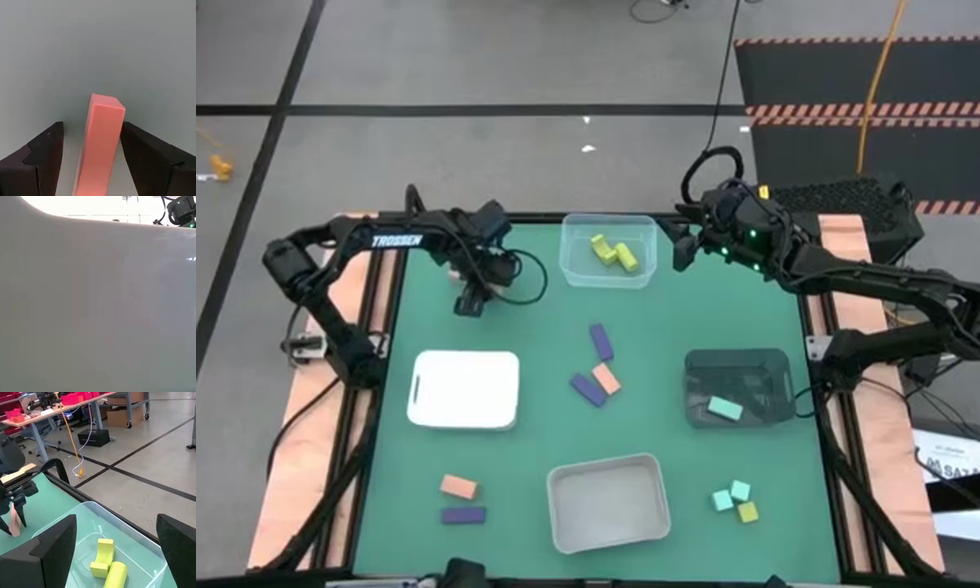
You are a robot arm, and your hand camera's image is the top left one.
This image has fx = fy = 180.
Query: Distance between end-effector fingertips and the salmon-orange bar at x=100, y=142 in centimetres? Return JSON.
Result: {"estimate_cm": 2.7}
